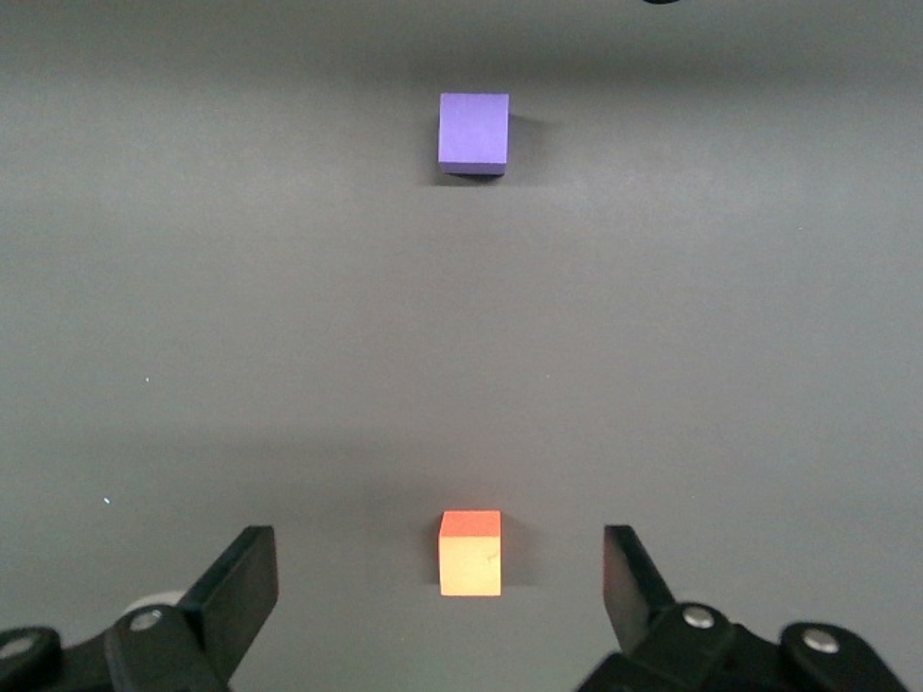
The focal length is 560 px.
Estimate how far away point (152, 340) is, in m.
0.597
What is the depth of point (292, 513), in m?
0.614
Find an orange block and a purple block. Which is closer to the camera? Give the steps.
Orange block: pixel (470, 554), depth ≈ 55.2 cm
Purple block: pixel (475, 133), depth ≈ 50.0 cm
Compare the depths: 50.0 < 55.2
Closer: purple block
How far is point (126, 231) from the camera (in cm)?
58.3
